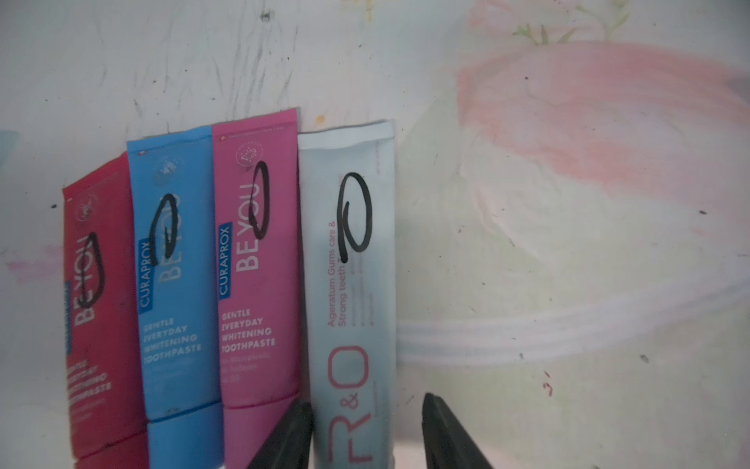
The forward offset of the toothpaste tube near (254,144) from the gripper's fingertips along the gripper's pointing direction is 7.0 cm.
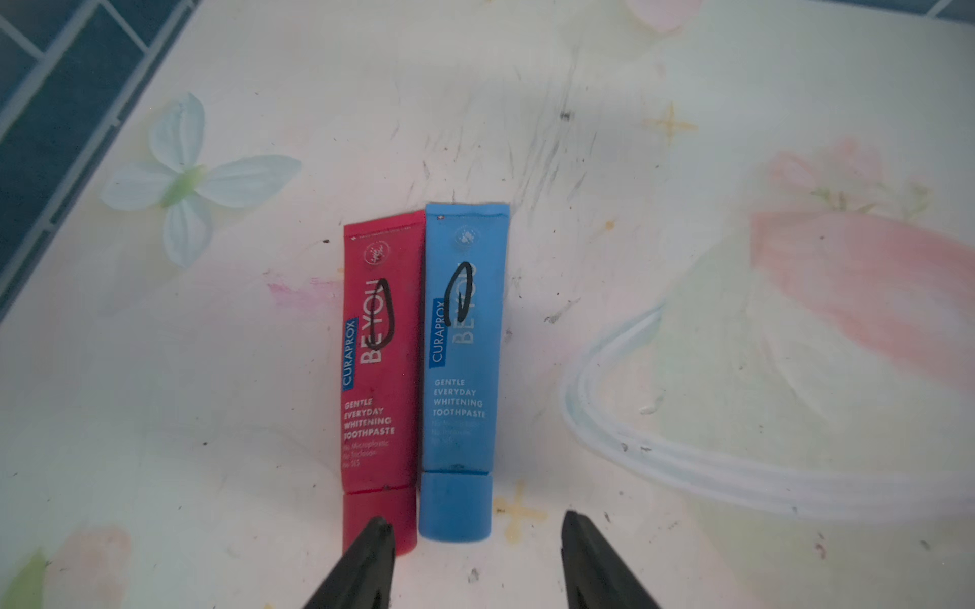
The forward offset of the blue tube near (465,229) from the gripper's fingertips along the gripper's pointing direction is 11.0 cm.
